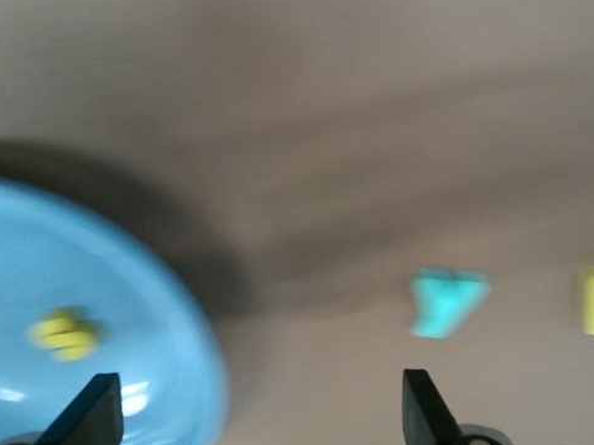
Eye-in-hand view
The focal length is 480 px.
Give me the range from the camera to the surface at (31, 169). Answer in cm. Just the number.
18.5
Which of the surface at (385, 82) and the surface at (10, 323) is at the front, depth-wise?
surface at (385, 82)
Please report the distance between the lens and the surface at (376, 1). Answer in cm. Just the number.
15.0
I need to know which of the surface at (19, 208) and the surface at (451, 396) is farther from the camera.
surface at (451, 396)
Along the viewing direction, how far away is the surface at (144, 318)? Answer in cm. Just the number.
21.4
